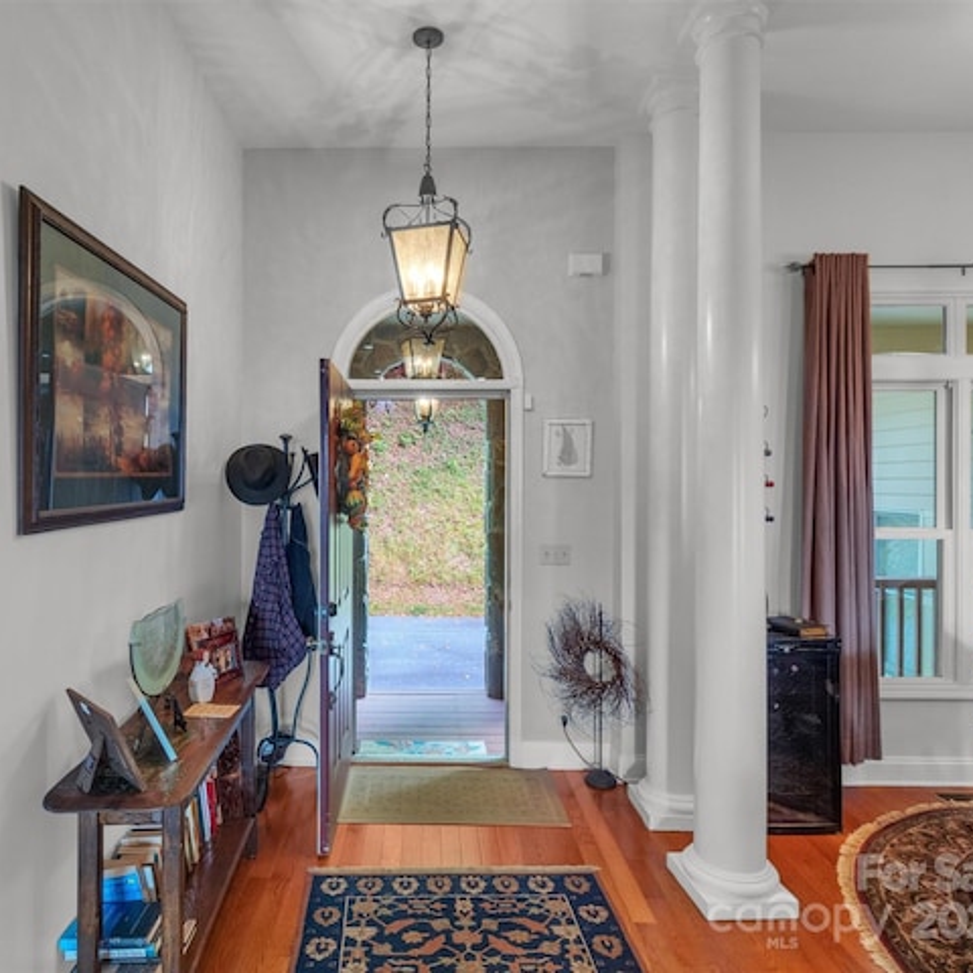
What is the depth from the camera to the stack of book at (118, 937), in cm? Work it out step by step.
Opposite edges: (58, 939), (159, 939)
True span across the line of sight ~ 27.3 cm
Span in the image = 159 - 58 = 101 px
Focal length ~ 660 px
Distance from the camera = focal length * true span / span in the image = 660 * 27.3 / 101 = 178.4 cm
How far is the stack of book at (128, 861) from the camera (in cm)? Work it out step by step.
Opposite edges: (132, 827), (132, 899)
True span across the line of sight ~ 21.1 cm
Span in the image = 899 - 827 = 72 px
Distance from the camera = focal length * true span / span in the image = 660 * 21.1 / 72 = 193.4 cm
